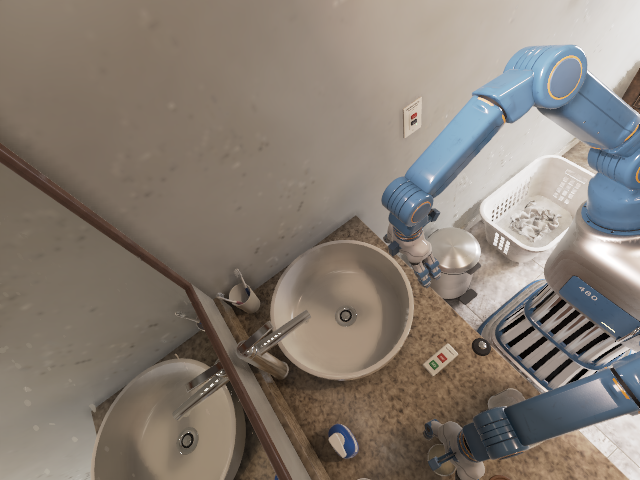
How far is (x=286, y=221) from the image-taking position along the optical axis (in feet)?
3.460

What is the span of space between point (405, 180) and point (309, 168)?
15.63 inches

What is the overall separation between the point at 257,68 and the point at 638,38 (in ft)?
6.800

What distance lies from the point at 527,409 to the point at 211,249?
78.5 cm

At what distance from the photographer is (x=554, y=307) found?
1.136m

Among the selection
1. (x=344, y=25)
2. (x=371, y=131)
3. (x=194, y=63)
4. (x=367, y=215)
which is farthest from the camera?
(x=367, y=215)

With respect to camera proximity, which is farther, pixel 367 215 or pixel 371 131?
pixel 367 215

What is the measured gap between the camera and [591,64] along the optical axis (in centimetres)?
158.3

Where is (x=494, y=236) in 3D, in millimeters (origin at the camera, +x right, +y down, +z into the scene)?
(938, -19, 1860)

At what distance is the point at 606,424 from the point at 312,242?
1485 millimetres

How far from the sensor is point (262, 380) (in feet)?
3.058

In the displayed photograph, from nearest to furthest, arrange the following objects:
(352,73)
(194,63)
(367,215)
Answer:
(194,63)
(352,73)
(367,215)

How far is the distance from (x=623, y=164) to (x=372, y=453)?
865 mm

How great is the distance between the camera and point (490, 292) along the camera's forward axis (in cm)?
185.1

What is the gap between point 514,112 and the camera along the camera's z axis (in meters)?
0.575

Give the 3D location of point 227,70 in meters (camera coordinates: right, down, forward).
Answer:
(-0.176, -0.323, 0.659)

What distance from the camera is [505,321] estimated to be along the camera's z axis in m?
1.501

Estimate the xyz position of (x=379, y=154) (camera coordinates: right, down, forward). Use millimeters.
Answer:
(190, -273, 1105)

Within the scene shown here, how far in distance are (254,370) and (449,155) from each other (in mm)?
738

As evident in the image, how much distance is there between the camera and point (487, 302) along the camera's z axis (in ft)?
6.000

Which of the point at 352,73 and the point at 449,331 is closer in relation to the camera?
the point at 352,73

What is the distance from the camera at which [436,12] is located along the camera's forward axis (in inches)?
33.91

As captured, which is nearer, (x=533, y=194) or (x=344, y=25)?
(x=344, y=25)
